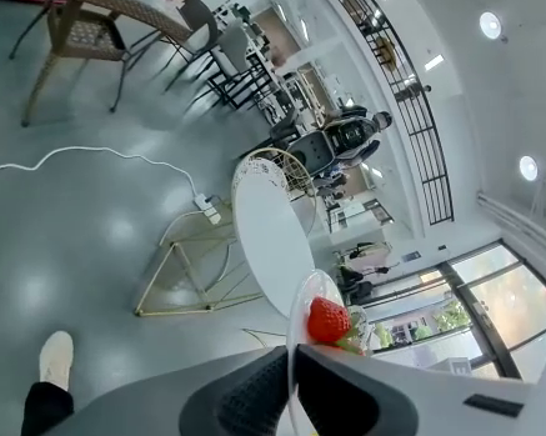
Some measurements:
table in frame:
Yes
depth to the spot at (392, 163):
4.35 meters
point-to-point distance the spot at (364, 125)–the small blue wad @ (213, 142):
Small blue wad not found
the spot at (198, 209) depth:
1.28 meters
